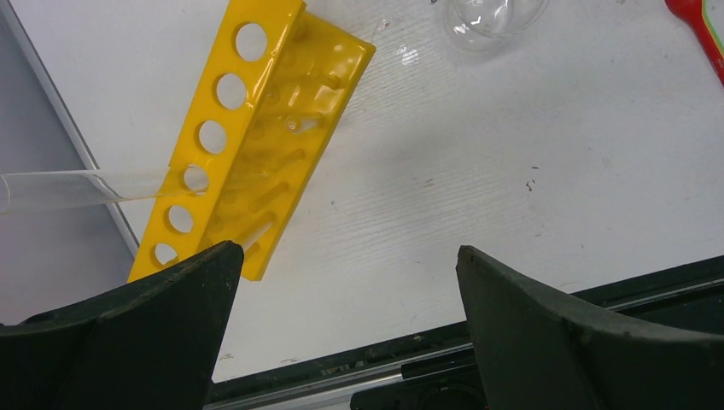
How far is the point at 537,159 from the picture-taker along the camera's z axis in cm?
30.3

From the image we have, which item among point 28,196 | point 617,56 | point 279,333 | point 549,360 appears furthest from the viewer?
point 279,333

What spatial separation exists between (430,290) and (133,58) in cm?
33.6

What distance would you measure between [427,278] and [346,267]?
76mm

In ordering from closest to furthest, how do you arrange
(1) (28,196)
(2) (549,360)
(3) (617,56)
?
1. (2) (549,360)
2. (1) (28,196)
3. (3) (617,56)

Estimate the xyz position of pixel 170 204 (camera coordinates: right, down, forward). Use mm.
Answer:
(-130, -3, 252)

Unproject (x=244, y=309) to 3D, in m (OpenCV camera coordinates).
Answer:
(-0.117, 0.102, 0.375)

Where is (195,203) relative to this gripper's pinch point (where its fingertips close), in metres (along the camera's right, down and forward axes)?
(-0.106, -0.021, 0.100)

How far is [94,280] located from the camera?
0.36 m

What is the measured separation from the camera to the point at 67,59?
32.4cm

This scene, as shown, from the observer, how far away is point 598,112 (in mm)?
288

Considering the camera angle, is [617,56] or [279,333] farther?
[279,333]

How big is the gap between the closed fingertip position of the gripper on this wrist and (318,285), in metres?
0.22

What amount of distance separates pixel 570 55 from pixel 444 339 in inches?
10.78

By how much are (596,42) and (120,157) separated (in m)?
0.42

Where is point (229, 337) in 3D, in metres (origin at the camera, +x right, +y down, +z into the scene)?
(-0.138, 0.135, 0.387)

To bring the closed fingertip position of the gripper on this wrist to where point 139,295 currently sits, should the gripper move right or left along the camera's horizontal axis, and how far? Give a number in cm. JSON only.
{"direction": "left", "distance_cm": 4.8}

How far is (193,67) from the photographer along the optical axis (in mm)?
314

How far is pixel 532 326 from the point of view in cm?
8.3

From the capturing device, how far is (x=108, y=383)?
7.2 centimetres

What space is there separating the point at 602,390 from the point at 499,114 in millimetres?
269

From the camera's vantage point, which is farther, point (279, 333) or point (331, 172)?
point (279, 333)

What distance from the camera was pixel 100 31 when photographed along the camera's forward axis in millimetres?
314

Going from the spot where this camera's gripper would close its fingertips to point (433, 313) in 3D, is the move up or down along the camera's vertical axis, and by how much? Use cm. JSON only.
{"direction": "down", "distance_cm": 8.3}

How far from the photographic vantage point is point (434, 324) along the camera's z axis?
0.36 m

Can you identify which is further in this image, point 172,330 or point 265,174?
point 265,174

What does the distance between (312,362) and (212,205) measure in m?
0.22
